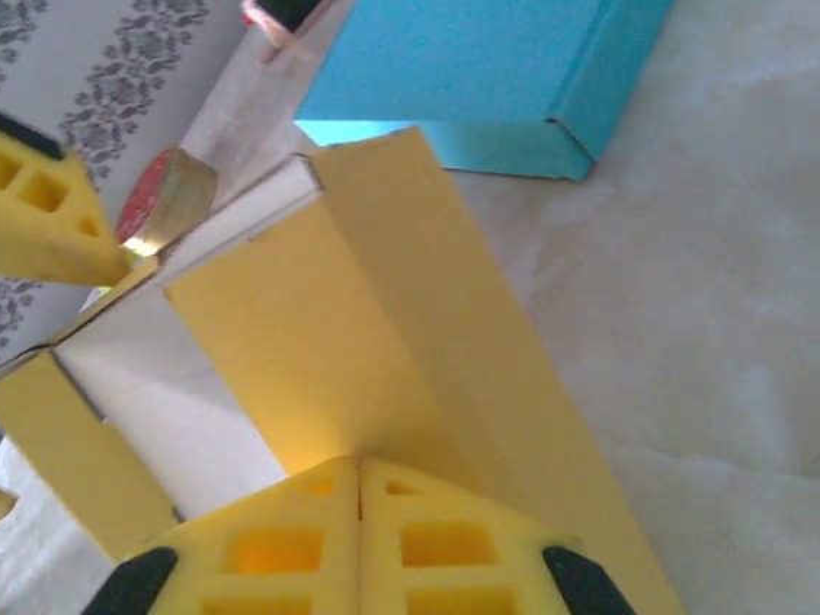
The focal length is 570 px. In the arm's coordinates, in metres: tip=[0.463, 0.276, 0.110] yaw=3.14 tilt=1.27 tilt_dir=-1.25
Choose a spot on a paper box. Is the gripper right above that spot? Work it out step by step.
Paper box: pixel (359, 323)
Where the gripper would land: (619, 573)
Gap right in the picture: about 0.017 m (as if seen from straight overhead; perspective puts the point's pixel left of the landing spot)
Gap up in the picture: about 0.017 m
Picture right, in the arm's axes = (cos(yaw), sin(yaw)) = (cos(3.14), sin(3.14)) = (-1.000, 0.002)
Picture up, in the arm's axes = (-sin(yaw), cos(yaw)) = (-0.002, -1.000)
Move = gap right * picture right + gap up * picture up = 0.017 * (-1.000, 0.002) + 0.017 * (-0.002, -1.000) = (-0.017, -0.017) m
Target = tip + move = (0.463, 0.276) + (-0.017, -0.017) = (0.446, 0.259) m
Length of the move = sqrt((-0.017)^2 + (-0.017)^2) = 0.024 m
Lined up (within 0.02 m)? 0.024 >= 0.02, so no
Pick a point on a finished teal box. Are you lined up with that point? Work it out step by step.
Finished teal box: pixel (497, 34)
Where the gripper would land: (619, 573)
Gap right in the picture: about 0.026 m (as if seen from straight overhead; perspective puts the point's pixel left of the landing spot)
Gap up in the picture: about 0.187 m
Picture right, in the arm's axes = (cos(yaw), sin(yaw)) = (cos(3.14), sin(3.14)) = (-1.000, 0.002)
Picture up, in the arm's axes = (-sin(yaw), cos(yaw)) = (-0.002, -1.000)
Move = gap right * picture right + gap up * picture up = 0.026 * (-1.000, 0.002) + 0.187 * (-0.002, -1.000) = (-0.026, -0.187) m
Target = tip + move = (0.463, 0.276) + (-0.026, -0.187) = (0.437, 0.089) m
Length of the move = sqrt((-0.026)^2 + (-0.187)^2) = 0.189 m
Lined up (within 0.02 m)? 0.189 >= 0.02, so no
